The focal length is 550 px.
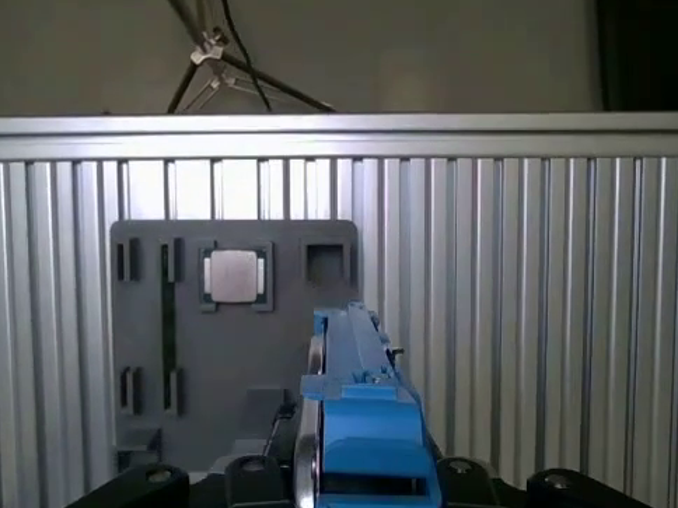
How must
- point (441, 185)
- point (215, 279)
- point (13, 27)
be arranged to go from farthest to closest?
1. point (13, 27)
2. point (441, 185)
3. point (215, 279)

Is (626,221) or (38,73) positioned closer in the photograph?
(626,221)

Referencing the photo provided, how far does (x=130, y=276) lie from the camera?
0.433m

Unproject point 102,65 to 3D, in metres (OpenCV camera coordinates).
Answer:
(-0.531, -0.425, 1.198)

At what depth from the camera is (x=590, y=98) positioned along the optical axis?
1.288 metres

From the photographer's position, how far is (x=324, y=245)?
0.453 meters

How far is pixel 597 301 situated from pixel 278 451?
44.6 cm

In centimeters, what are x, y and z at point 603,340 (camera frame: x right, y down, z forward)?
(22.9, 7.6, 49.0)

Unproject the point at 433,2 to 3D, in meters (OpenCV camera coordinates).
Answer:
(0.212, -0.570, 1.251)

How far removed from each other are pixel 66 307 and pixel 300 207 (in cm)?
21.8

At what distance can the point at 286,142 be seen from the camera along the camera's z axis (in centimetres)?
46.2

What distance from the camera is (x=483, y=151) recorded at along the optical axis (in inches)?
18.69

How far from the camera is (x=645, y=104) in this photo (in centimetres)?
122.7

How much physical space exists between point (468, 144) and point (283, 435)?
39.9 centimetres

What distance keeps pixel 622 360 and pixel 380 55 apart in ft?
3.075

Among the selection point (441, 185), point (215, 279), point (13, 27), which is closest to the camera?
point (215, 279)

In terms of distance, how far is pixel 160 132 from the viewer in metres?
0.454

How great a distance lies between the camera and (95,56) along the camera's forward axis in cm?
119.6

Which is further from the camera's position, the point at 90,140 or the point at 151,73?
the point at 151,73

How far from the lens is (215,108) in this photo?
3.695 ft

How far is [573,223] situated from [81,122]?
0.427 m

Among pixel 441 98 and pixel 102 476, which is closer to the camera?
pixel 102 476

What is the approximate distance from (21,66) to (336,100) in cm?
71.3
